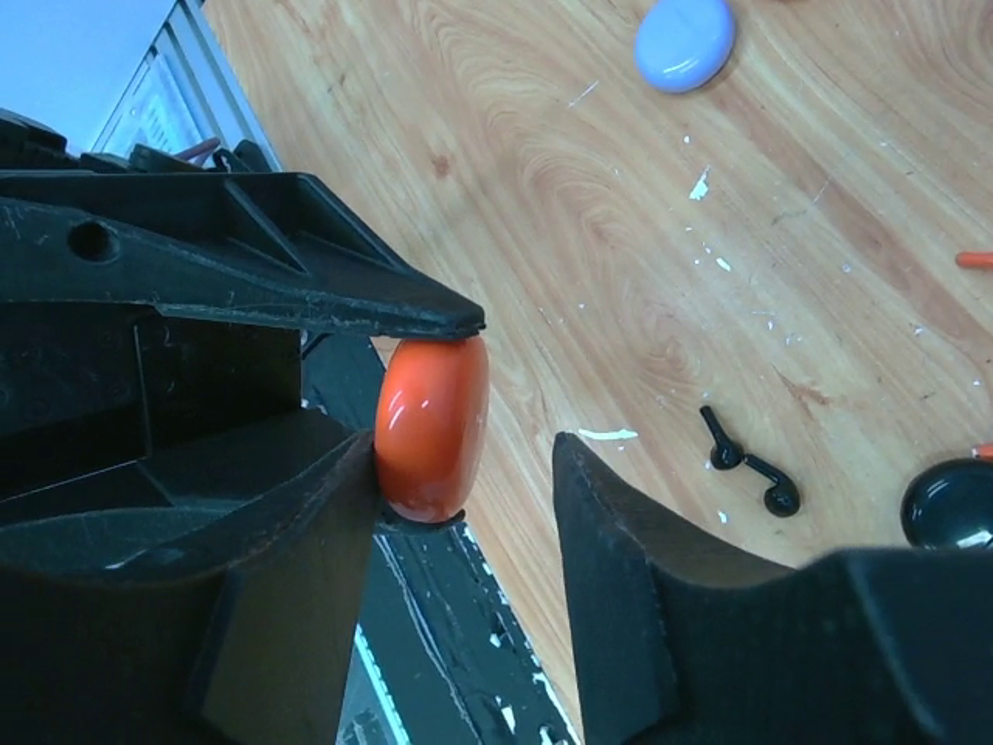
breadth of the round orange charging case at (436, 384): 1.0 in
